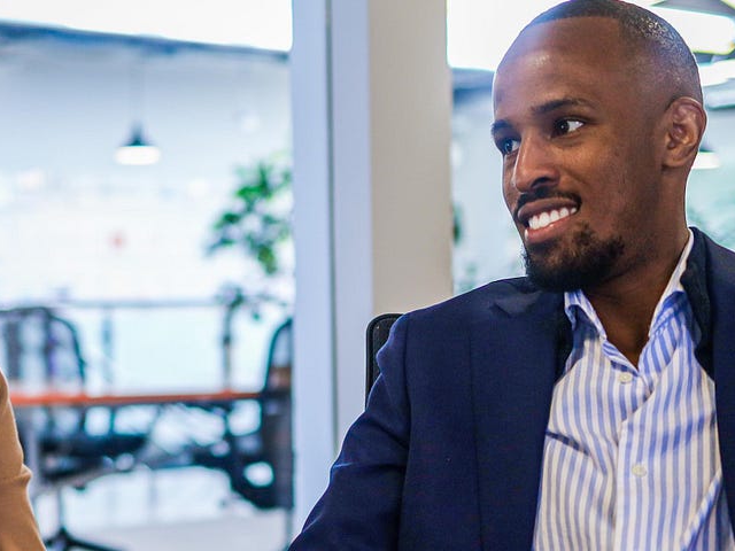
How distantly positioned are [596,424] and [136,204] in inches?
401

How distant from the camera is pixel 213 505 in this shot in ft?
23.7

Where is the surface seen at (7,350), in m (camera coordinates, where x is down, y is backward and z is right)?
(0.37, -6.45, -1.77)

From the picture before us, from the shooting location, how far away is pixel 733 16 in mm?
4699

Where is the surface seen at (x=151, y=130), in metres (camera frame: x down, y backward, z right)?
(-1.24, -11.31, -1.84)

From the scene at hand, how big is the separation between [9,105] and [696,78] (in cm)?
948

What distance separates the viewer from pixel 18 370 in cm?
630

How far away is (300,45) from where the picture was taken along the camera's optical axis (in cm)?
245

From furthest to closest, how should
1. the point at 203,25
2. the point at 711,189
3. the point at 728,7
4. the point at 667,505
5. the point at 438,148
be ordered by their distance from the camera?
the point at 203,25 → the point at 711,189 → the point at 728,7 → the point at 438,148 → the point at 667,505

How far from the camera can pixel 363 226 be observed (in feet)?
7.57

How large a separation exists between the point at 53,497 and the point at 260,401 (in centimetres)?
200

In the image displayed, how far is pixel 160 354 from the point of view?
11310 millimetres

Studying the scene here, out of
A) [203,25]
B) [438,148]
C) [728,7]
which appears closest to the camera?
[438,148]

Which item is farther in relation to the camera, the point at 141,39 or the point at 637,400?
the point at 141,39

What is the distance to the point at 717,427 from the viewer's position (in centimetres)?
141

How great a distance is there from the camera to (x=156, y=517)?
22.4 feet

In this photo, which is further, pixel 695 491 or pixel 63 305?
pixel 63 305

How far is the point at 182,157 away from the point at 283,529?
5.81 meters

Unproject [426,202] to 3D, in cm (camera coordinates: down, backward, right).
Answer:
(-13, -235, 10)

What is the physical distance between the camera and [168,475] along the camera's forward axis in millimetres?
8550

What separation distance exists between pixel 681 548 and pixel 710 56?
345 centimetres

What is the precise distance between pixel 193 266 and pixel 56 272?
4.36 ft

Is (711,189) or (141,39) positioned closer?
(711,189)
